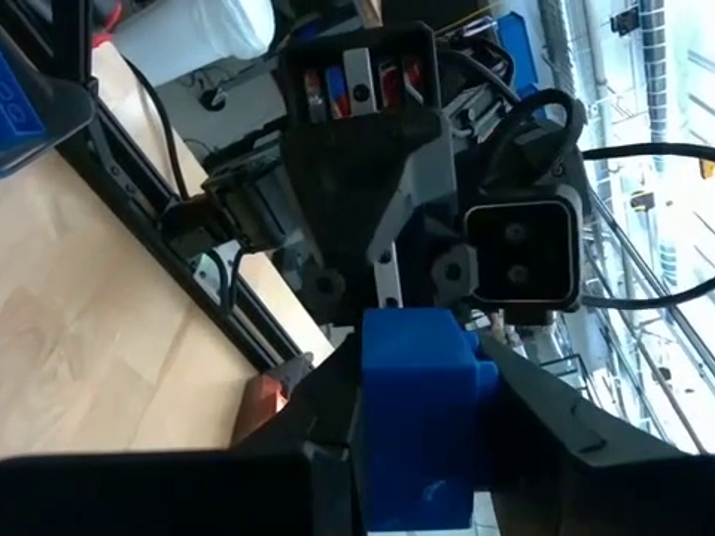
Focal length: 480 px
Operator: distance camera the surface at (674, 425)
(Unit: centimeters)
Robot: Roughly 434.5cm.
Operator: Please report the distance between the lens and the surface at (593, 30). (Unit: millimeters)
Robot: Roughly 4318mm.
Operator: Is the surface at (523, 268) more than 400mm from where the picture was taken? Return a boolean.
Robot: False
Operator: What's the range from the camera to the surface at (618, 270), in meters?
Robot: Roughly 5.119m.
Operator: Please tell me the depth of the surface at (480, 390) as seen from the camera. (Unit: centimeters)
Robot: Roughly 8.2cm.
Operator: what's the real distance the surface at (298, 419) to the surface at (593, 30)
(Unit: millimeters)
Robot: Roughly 5269mm.
